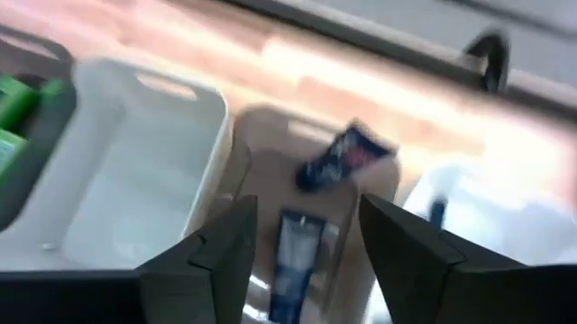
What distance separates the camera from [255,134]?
0.284 metres

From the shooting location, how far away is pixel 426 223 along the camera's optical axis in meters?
0.083

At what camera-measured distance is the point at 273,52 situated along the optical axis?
1.139ft

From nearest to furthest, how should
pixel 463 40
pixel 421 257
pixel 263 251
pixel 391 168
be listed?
pixel 421 257 → pixel 391 168 → pixel 263 251 → pixel 463 40

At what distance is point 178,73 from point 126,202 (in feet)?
0.503

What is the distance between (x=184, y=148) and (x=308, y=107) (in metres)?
0.142

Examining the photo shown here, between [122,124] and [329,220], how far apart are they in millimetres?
239

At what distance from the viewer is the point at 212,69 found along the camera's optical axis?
13.33 inches

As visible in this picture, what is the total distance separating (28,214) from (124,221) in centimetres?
7.4

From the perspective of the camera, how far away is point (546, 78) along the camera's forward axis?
1.149 feet

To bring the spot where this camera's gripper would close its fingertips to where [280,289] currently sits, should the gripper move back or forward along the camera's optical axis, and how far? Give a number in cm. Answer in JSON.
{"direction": "forward", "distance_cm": 14.6}

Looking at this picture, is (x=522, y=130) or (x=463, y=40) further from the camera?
(x=463, y=40)

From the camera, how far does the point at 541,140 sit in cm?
33.1

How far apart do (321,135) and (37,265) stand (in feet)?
0.875

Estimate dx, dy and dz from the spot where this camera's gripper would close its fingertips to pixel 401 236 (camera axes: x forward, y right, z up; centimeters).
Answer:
(-2.7, 2.1, -0.2)

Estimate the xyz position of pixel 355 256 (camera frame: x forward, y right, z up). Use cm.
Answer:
(28.9, 6.7, -9.3)

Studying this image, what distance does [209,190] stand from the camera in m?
0.238

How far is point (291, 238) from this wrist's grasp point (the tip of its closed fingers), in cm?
17.9

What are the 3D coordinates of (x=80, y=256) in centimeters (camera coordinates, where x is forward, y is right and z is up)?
(27.8, -19.7, -9.1)

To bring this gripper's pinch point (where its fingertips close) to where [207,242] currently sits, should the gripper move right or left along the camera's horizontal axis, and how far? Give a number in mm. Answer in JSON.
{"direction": "left", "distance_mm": 30}

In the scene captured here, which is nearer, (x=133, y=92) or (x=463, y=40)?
(x=133, y=92)

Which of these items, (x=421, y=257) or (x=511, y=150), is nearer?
(x=421, y=257)

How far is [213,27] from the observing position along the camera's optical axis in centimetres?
35.3

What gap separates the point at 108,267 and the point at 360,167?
25.3 centimetres

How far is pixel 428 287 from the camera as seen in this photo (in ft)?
0.233

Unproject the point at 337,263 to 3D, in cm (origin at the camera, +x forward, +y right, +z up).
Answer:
(28.7, 4.9, -10.0)

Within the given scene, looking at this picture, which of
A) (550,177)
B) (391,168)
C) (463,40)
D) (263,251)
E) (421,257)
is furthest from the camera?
(463,40)
